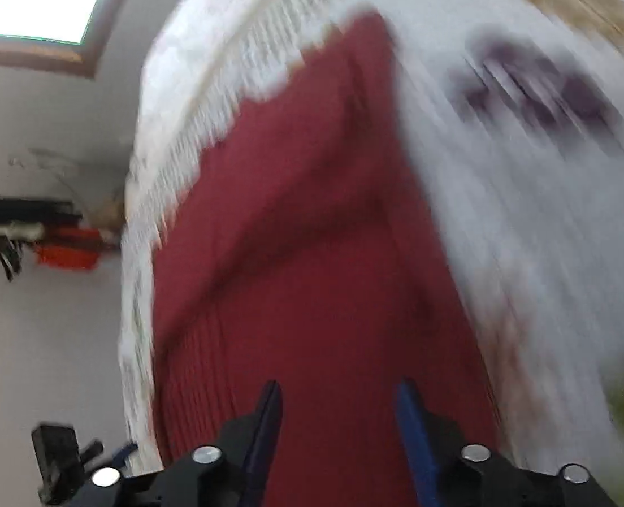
What's the range from the camera to pixel <139, 253>?
Answer: About 703 millimetres
How far into the scene is pixel <456, 50>, counting from the camera?
Answer: About 155 millimetres
Guess how far pixel <552, 484> is from the lens.
Answer: About 53 millimetres
Give the depth of pixel <438, 170> relative to the camera.
Answer: About 157 millimetres
Is pixel <338, 347> more than 80 millimetres from where the picture was taken?
Answer: Yes
Give the 3D distance separating pixel <139, 253> and pixel <456, 50>.
Answer: About 717 millimetres
